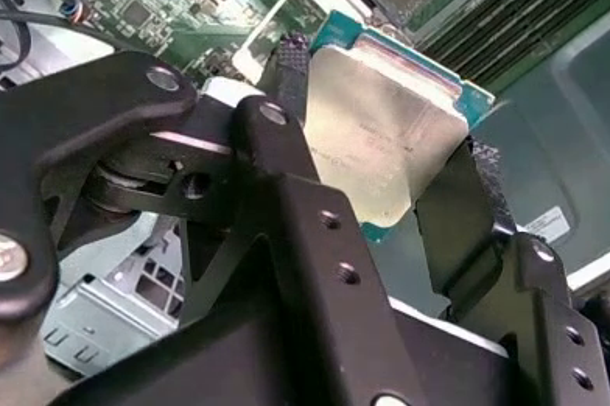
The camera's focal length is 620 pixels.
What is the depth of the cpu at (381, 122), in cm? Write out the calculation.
True span ≈ 4.2 cm
Opposite edges: (308, 63), (439, 169)
Apparent span = sqrt((439 - 308)^2 + (169 - 63)^2) = 169 px
Depth = focal length * true span / apparent span = 620 * 4.2 / 169 = 15.4 cm
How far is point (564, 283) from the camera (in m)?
0.114
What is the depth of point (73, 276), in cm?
30.3
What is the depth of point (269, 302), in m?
0.079
